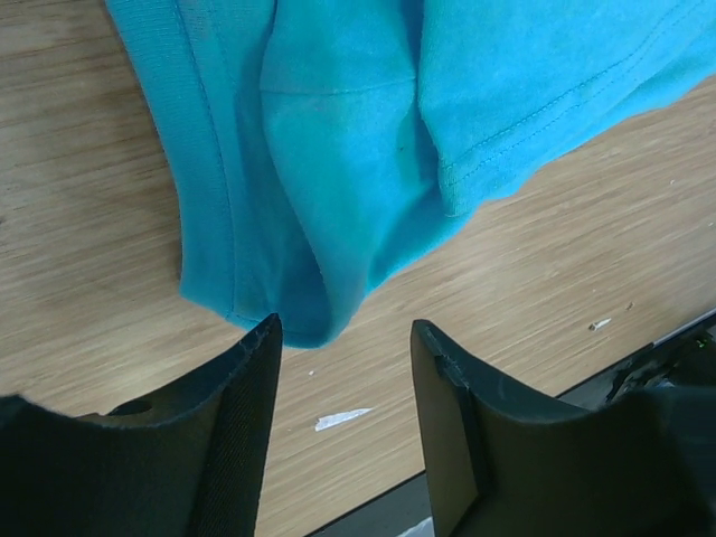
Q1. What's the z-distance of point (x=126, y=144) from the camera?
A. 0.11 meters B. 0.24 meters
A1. A

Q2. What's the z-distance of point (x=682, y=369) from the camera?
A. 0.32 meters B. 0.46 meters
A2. B

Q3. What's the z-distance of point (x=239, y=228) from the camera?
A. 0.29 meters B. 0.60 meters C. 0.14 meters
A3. C

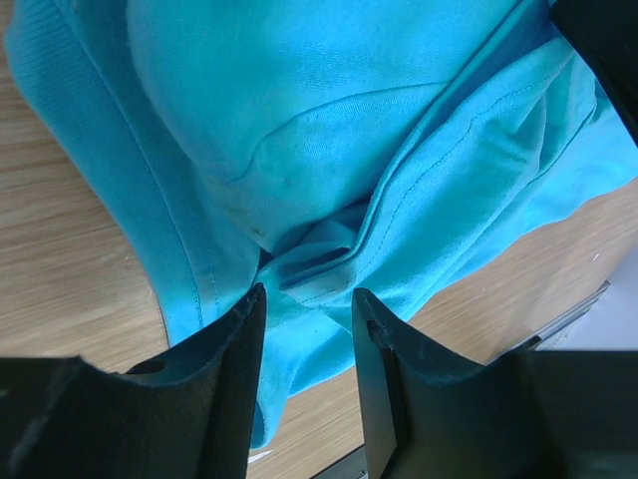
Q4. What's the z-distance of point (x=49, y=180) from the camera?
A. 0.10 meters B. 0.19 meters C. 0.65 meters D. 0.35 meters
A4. A

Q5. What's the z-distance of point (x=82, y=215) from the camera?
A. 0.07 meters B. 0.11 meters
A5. B

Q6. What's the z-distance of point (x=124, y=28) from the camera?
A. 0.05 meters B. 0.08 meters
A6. B

